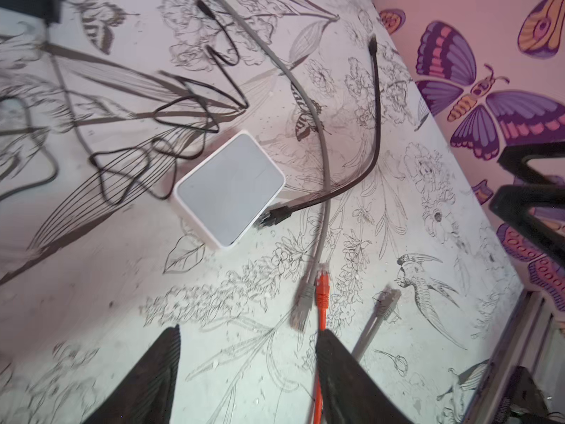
Estimate how far from the lens point (378, 122) is.
Options: 22.3cm | 42.2cm
42.2cm
Say the depth of point (313, 400).
Options: 35.1cm | 22.9cm
22.9cm
Point (22, 259) — depth?
Options: 133.0cm | 28.9cm | 13.5cm | 62.0cm
13.5cm
Please report the distance between the lens and point (83, 207).
Options: 29.1cm | 16.2cm
16.2cm
Tell me how far into the scene point (69, 14) sits, measured from the camera.
Options: 11.5cm | 19.0cm
19.0cm
From this vantage point, how far off is point (94, 376)?
Options: 7.9cm | 4.4cm | 14.3cm
14.3cm
